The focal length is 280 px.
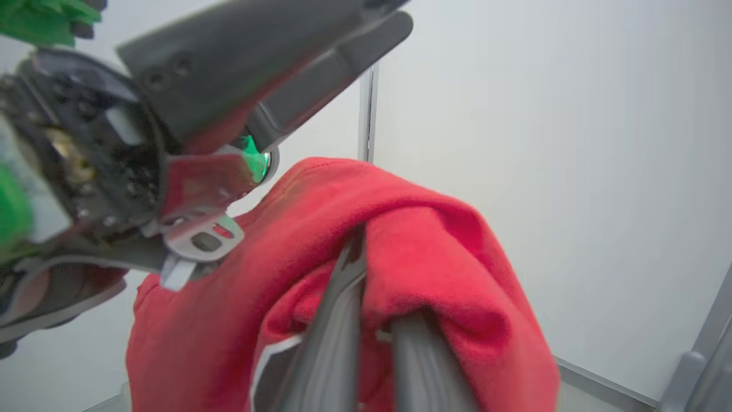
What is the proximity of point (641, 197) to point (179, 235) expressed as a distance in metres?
0.820

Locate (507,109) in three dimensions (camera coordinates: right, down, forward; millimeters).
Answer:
(374, -252, 717)

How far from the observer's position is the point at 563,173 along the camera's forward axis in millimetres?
663

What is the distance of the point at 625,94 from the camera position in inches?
22.27

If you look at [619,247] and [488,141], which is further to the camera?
[488,141]

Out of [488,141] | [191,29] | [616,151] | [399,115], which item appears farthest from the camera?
[399,115]

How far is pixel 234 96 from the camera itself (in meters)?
0.069

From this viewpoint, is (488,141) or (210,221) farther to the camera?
(488,141)

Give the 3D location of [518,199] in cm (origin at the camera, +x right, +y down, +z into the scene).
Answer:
(41.4, -1.5, 73.8)

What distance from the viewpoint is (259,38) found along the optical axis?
6.8 centimetres

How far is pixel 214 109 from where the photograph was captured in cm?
6.8

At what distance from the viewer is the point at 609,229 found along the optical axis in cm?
62.1

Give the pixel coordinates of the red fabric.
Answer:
(434, 240)

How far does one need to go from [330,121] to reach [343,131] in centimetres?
6.7

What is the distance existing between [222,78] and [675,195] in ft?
2.702

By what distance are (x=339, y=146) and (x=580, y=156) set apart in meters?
0.637

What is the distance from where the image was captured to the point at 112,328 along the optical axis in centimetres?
59.5

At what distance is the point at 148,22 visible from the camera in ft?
1.581
